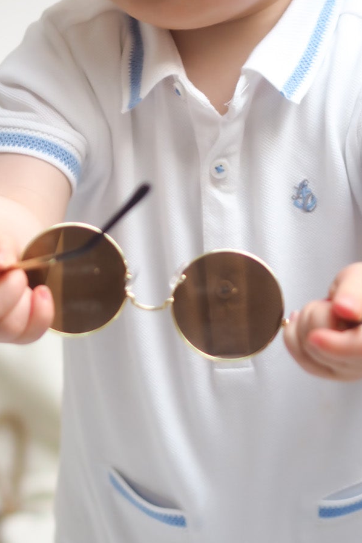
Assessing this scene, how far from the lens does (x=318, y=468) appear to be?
0.73 metres

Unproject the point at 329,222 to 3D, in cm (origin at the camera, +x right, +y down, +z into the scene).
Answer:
(7, -2, 69)

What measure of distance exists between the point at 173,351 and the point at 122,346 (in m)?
0.03

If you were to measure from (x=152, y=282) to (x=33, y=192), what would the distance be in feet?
0.29

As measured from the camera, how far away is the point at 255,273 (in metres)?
0.60

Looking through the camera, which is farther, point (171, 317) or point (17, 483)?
point (17, 483)

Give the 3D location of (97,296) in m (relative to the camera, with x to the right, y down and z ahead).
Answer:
(-0.04, 0.01, 0.61)

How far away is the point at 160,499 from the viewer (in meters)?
0.75

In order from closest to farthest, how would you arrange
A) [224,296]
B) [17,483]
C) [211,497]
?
[224,296] < [211,497] < [17,483]

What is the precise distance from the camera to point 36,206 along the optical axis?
663 millimetres

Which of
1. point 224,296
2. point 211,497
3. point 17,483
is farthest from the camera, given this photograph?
point 17,483

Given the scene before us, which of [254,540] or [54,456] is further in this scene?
[54,456]

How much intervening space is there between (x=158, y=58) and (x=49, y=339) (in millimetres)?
700

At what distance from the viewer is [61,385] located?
4.45 ft

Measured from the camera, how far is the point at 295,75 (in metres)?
0.67

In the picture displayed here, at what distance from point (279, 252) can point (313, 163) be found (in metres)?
0.05

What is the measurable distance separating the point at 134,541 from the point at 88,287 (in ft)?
0.69

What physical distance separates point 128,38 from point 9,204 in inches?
4.7

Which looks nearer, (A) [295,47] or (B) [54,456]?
(A) [295,47]

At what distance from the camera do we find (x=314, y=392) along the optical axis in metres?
0.72

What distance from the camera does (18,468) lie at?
4.30 feet

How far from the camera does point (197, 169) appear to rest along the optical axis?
696 millimetres

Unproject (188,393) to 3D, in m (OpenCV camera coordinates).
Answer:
(0.00, 0.06, 0.72)
